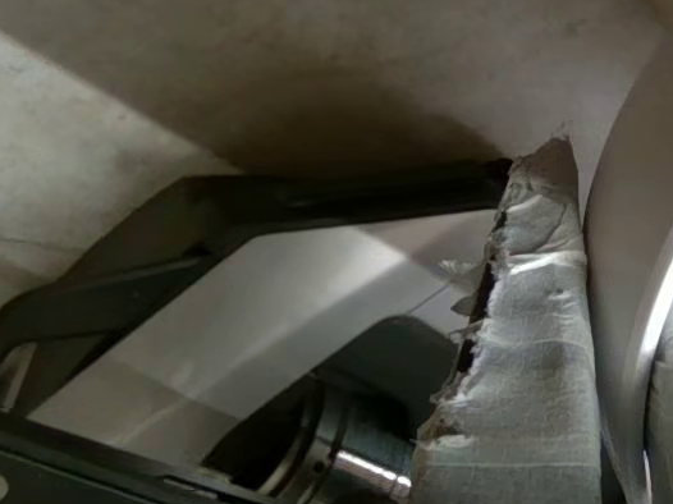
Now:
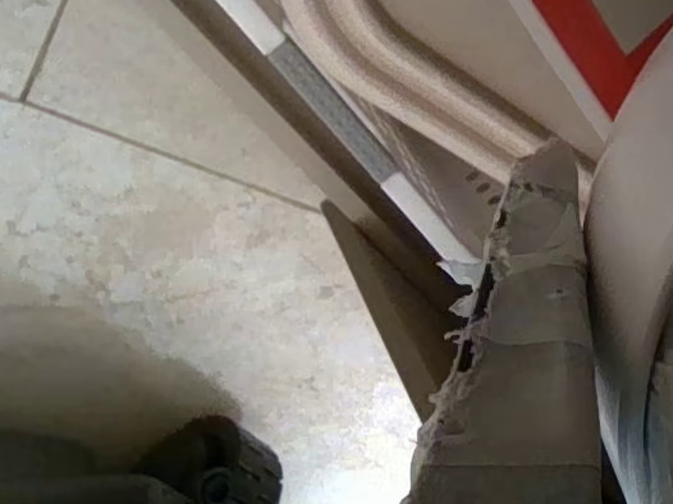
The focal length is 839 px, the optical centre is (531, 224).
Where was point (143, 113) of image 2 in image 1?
out of view
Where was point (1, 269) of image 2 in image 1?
[287, 32]
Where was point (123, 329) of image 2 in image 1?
[395, 86]
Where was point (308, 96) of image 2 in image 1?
out of view
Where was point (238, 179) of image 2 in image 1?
out of view
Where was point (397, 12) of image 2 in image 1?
out of view
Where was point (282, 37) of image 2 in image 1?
out of view
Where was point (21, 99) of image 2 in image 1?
out of view
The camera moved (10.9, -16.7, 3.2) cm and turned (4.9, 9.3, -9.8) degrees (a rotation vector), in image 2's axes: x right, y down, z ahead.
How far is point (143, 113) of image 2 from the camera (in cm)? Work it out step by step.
Match in image 1: out of view, so can't triangulate
Depth ≈ 59.6 cm
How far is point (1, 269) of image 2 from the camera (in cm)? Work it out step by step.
Match in image 1: (287, 32)
Lens distortion: small
Corrected for the turn = (287, 32) rotated by (-4.9, -9.3, 9.8) degrees = (170, 45)
Shift in y = 45 − 269 = -224 px
Pixels from centre = 45 − 224 = -179 px
Depth = (focal length × move down − pixels from centre × move ahead) ÷ shift = (839 × (-16.7) − (-179) × 3.2) ÷ (-224) = (-14011.3 − (-572.8)) ÷ (-224) = -13438.5 ÷ (-224) = 60.0 cm
